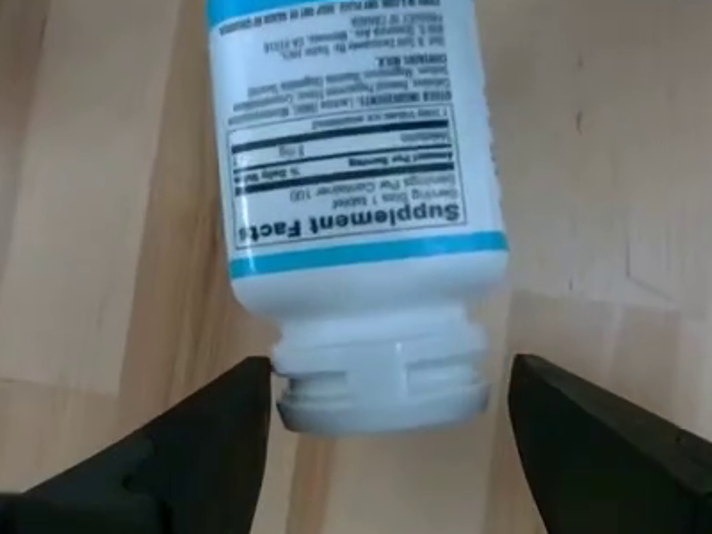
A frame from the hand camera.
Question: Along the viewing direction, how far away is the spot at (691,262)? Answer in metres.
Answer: 0.128 metres

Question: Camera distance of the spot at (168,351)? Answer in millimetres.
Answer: 130 millimetres

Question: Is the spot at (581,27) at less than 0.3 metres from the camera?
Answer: Yes

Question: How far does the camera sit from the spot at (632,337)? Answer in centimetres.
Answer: 12.7 centimetres

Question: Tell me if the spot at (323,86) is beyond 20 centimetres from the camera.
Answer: No

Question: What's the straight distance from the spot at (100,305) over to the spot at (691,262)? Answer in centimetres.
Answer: 13.4 centimetres

